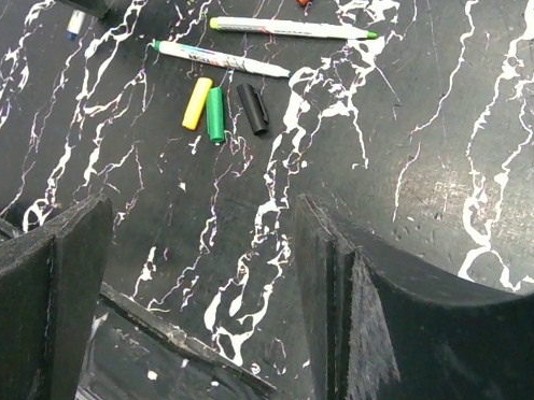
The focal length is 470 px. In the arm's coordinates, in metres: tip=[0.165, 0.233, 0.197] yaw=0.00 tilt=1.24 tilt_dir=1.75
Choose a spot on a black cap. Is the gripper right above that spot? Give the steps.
Black cap: at (253, 106)
Spot straight below the gripper: (335, 252)
Error right in the image ≈ -0.050 m
Error up in the image ≈ 0.108 m
Image right, in the arm's axes = (cos(yaw), sin(yaw)) = (cos(0.00), sin(0.00)) = (1.000, 0.000)
Image up, in the arm's axes = (-sin(yaw), cos(yaw)) = (0.000, 1.000)
Move = error right × image right + error up × image up = -0.050 × (1.000, 0.000) + 0.108 × (0.000, 1.000) = (-0.050, 0.108) m
New position = tip + move = (0.165, 0.233) + (-0.050, 0.108) = (0.115, 0.341) m
Distance to move = √((-0.050)² + 0.108²) = 0.119 m
Lined up (within 0.02 m)? 0.119 ≥ 0.02, so no
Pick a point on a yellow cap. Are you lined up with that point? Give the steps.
Yellow cap: at (198, 96)
Spot straight below the gripper: (335, 252)
Error right in the image ≈ -0.096 m
Error up in the image ≈ 0.126 m
Image right, in the arm's axes = (cos(yaw), sin(yaw)) = (cos(0.00), sin(0.00)) = (1.000, 0.000)
Image up, in the arm's axes = (-sin(yaw), cos(yaw)) = (0.000, 1.000)
Move = error right × image right + error up × image up = -0.096 × (1.000, 0.000) + 0.126 × (0.000, 1.000) = (-0.096, 0.126) m
New position = tip + move = (0.165, 0.233) + (-0.096, 0.126) = (0.069, 0.359) m
Distance to move = √((-0.096)² + 0.126²) = 0.158 m
Lined up (within 0.02 m)? 0.158 ≥ 0.02, so no
